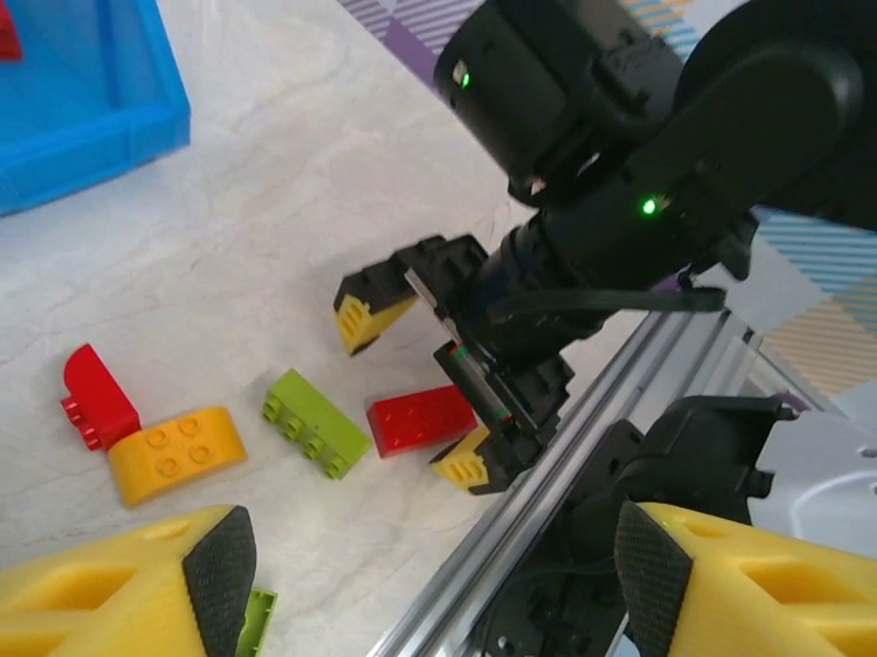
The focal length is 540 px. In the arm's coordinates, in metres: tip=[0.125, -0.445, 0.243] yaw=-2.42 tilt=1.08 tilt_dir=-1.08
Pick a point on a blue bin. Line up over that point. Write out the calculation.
Blue bin: pixel (92, 101)
Going straight down, the gripper lands at: (266, 627)
Offset right in the picture ≈ -0.170 m
Offset up in the picture ≈ 0.321 m
Picture right, in the arm's axes = (cos(yaw), sin(yaw)) = (cos(-2.42), sin(-2.42)) = (-0.751, -0.661)
Picture up, in the arm's axes = (-sin(yaw), cos(yaw)) = (0.661, -0.751)
Move = offset right * picture right + offset up * picture up = -0.170 * (-0.751, -0.661) + 0.321 * (0.661, -0.751) = (0.340, -0.129) m
Target = tip + move = (0.125, -0.445) + (0.340, -0.129) = (0.465, -0.574) m
Length of the move = sqrt(0.340^2 + (-0.129)^2) = 0.364 m
Already lined up (within 0.02 m)? 0.364 >= 0.02, so no
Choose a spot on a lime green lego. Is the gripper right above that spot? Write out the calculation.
Lime green lego: pixel (296, 407)
Going straight down, the gripper lands at: (266, 627)
Offset right in the picture ≈ -0.002 m
Offset up in the picture ≈ 0.105 m
Picture right, in the arm's axes = (cos(yaw), sin(yaw)) = (cos(-2.42), sin(-2.42)) = (-0.751, -0.661)
Picture up, in the arm's axes = (-sin(yaw), cos(yaw)) = (0.661, -0.751)
Move = offset right * picture right + offset up * picture up = -0.002 * (-0.751, -0.661) + 0.105 * (0.661, -0.751) = (0.071, -0.078) m
Target = tip + move = (0.125, -0.445) + (0.071, -0.078) = (0.196, -0.523) m
Length of the move = sqrt(0.071^2 + (-0.078)^2) = 0.105 m
Lined up (within 0.02 m)? 0.105 >= 0.02, so no
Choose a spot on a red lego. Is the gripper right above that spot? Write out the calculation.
Red lego: pixel (99, 409)
Going straight down, the gripper lands at: (266, 627)
Offset right in the picture ≈ -0.096 m
Offset up in the picture ≈ 0.090 m
Picture right, in the arm's axes = (cos(yaw), sin(yaw)) = (cos(-2.42), sin(-2.42)) = (-0.751, -0.661)
Picture up, in the arm's axes = (-sin(yaw), cos(yaw)) = (0.661, -0.751)
Move = offset right * picture right + offset up * picture up = -0.096 * (-0.751, -0.661) + 0.090 * (0.661, -0.751) = (0.132, -0.004) m
Target = tip + move = (0.125, -0.445) + (0.132, -0.004) = (0.257, -0.449) m
Length of the move = sqrt(0.132^2 + (-0.004)^2) = 0.132 m
Lined up (within 0.02 m)? 0.132 >= 0.02, so no
